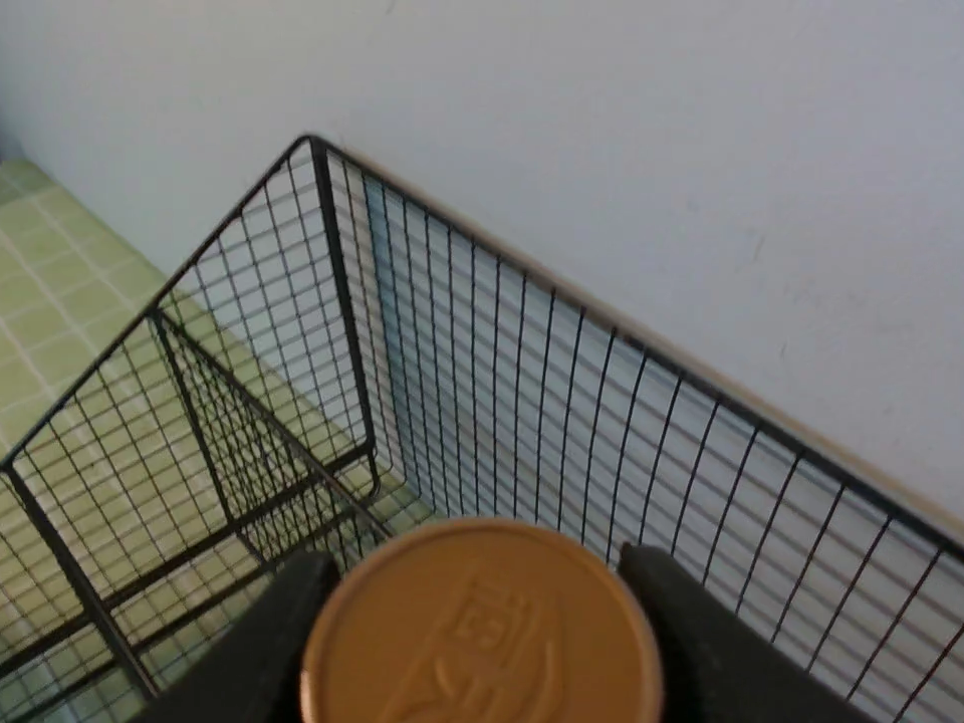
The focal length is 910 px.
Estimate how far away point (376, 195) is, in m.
0.386
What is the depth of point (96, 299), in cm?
70.8
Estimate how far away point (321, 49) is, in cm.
36.0
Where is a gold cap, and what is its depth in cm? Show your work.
Location: (480, 629)
Edges: (315, 620), (648, 620)
Apparent size = 648 − 315 = 333 px
Real size ≈ 3.4 cm
Depth = focal length × real size ÷ apparent size = 910 × 3.4 ÷ 333 = 9.3 cm
